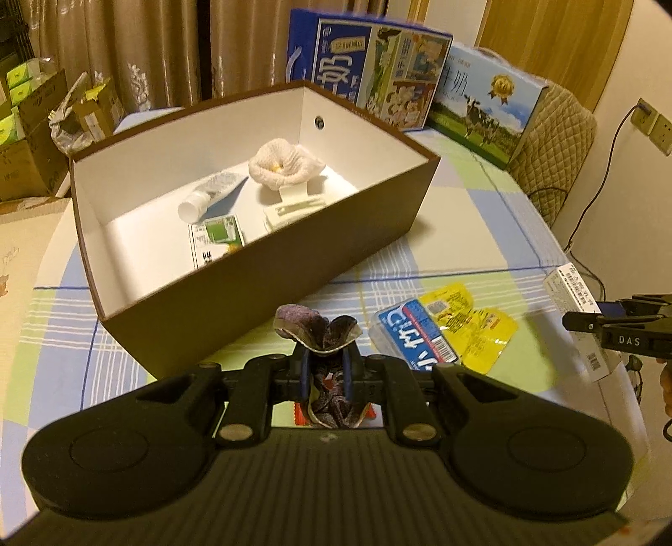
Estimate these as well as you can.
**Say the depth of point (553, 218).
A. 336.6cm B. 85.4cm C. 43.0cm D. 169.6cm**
B. 85.4cm

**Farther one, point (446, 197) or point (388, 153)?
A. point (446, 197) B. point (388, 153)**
A. point (446, 197)

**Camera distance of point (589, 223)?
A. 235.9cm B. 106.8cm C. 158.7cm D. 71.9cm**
D. 71.9cm

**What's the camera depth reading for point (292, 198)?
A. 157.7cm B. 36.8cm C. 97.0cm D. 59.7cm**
B. 36.8cm

